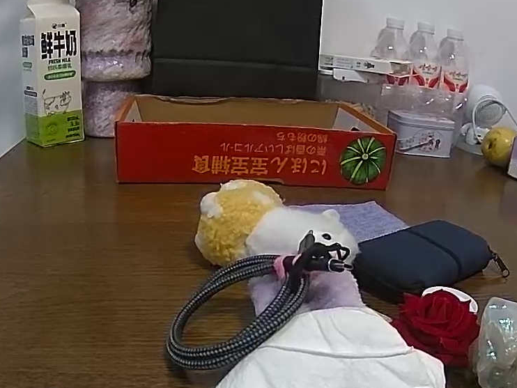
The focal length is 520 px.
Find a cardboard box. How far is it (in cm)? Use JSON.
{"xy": [169, 139], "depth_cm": 54.9}
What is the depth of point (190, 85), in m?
0.75
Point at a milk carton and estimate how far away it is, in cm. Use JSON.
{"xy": [49, 29], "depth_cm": 64.8}
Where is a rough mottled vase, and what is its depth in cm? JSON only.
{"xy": [115, 13], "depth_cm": 68.2}
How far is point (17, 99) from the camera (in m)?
0.84
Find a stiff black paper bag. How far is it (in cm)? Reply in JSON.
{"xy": [239, 10], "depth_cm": 71.0}
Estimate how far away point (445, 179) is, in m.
0.68
